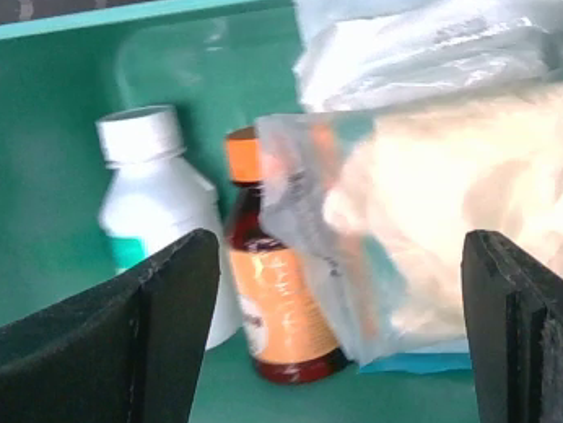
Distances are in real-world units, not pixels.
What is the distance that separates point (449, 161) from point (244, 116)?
11.2 cm

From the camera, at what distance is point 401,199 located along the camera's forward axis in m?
0.190

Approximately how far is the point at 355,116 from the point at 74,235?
12.5cm

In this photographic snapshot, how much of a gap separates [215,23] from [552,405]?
0.218 metres

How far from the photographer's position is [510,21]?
19.7 centimetres

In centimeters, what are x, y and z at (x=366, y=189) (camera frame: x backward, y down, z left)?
(-20.0, -0.7, -2.7)

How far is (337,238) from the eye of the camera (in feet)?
0.712

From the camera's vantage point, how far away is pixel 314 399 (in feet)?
0.825

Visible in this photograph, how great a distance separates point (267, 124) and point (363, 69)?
0.038 meters

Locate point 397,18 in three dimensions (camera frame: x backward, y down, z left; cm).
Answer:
(-21.2, -6.6, -4.0)

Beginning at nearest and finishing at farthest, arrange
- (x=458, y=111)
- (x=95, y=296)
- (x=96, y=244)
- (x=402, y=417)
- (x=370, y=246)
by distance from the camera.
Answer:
(x=95, y=296) → (x=458, y=111) → (x=370, y=246) → (x=402, y=417) → (x=96, y=244)

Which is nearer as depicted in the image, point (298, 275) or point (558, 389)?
point (558, 389)

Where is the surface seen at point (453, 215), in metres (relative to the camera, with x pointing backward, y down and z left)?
(-0.187, 0.001, -0.051)

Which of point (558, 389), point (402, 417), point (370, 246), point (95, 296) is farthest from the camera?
point (402, 417)

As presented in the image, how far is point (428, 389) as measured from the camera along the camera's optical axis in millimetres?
243

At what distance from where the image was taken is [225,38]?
26.4 cm

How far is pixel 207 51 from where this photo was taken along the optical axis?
26.9cm

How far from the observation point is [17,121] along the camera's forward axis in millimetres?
235

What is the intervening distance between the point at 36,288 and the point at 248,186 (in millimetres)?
83

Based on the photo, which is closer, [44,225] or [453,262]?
[453,262]

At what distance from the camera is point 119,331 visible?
0.094 meters

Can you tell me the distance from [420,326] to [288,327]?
5.7cm

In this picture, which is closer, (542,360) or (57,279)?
(542,360)
